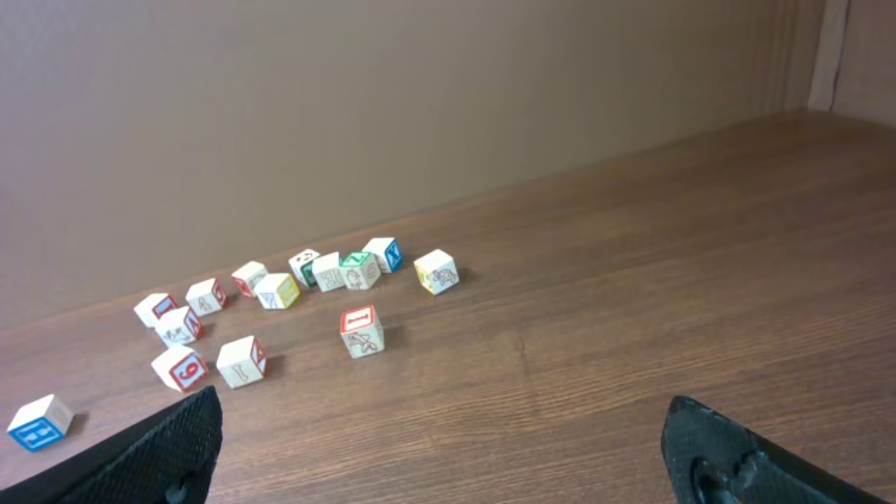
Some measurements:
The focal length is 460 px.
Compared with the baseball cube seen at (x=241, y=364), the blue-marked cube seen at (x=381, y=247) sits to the right in the photo.
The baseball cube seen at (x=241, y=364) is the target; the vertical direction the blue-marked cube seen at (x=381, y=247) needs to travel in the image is down.
